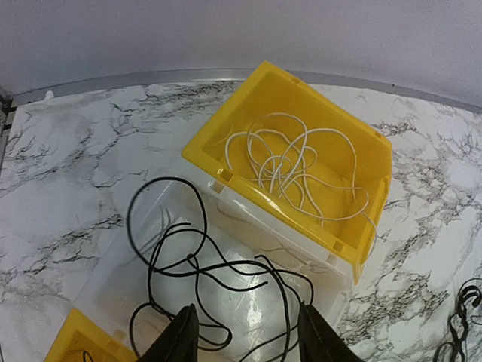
from the fingertips to the marble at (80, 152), what's the x, y, z offset in centimeters? axes are x right, y down, z forward.
Answer:
[-17.4, -8.8, 13.5]
